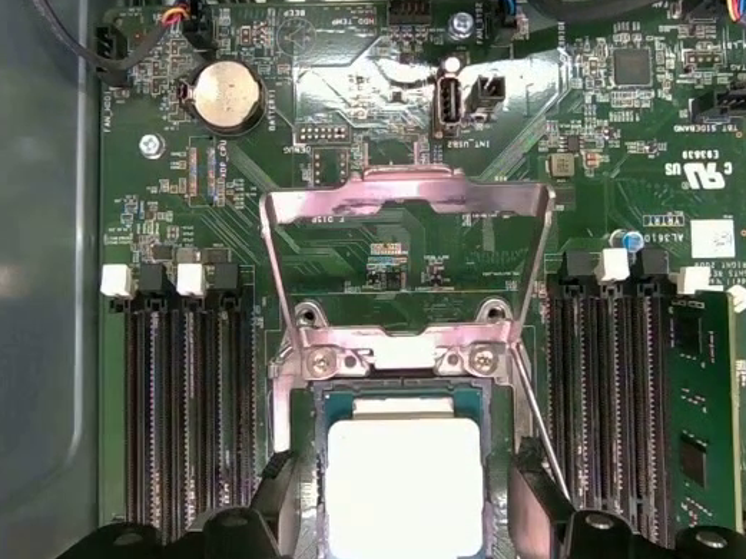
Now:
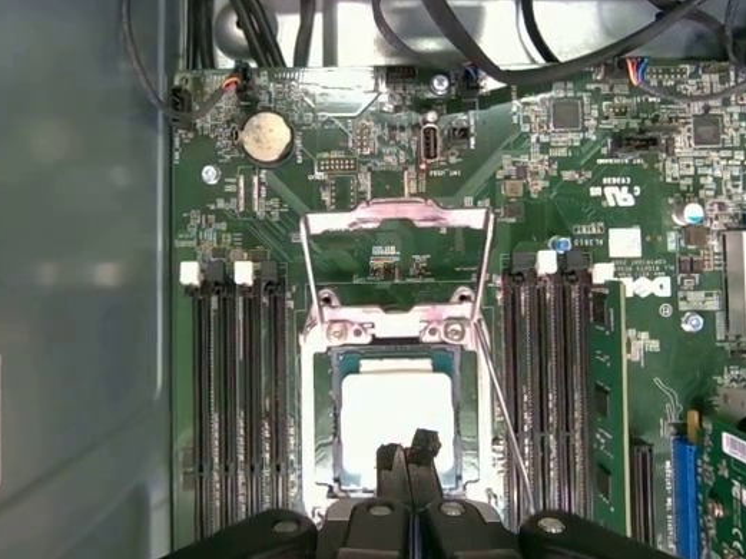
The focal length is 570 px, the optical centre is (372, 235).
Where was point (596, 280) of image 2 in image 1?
[683, 289]
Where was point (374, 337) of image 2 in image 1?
[373, 368]
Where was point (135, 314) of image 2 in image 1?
[32, 339]
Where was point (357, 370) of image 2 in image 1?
[349, 413]
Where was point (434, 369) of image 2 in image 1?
[455, 411]
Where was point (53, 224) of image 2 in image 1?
out of view
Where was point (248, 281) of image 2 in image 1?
[197, 291]
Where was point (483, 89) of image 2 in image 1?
[519, 31]
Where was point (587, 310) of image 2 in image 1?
[666, 331]
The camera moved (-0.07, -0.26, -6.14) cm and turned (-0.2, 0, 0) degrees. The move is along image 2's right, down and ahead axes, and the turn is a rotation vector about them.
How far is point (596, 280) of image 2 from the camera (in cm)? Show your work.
Same point in image 1: (683, 289)
Lens distortion: small
Corrected for the turn = (683, 289) rotated by (0.2, 0, 0) degrees = (683, 287)
Shift in x = 683 - 596 = 87 px
Pixels from centre = 683 - 372 = 311 px
Depth = (focal length × move right - pixels from centre × move ahead) / shift = (570 × (-0.07) - 311 × (-6.14)) / 87 = (-39.9 - (-1909.54)) / 87 = 1869.64 / 87 = 21.5 cm
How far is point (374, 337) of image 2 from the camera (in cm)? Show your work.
Same point in image 1: (373, 368)
Lens distortion: small
Corrected for the turn = (373, 368) rotated by (0.2, 0, 0) degrees = (373, 366)
Shift in y = 366 - 337 = 29 px
Pixels from centre = 366 - 235 = 131 px
Depth = (focal length × move down - pixels from centre × move ahead) / shift = (570 × (-0.26) - 131 × (-6.14)) / 29 = (-148.2 - (-804.34)) / 29 = 656.14 / 29 = 22.6 cm
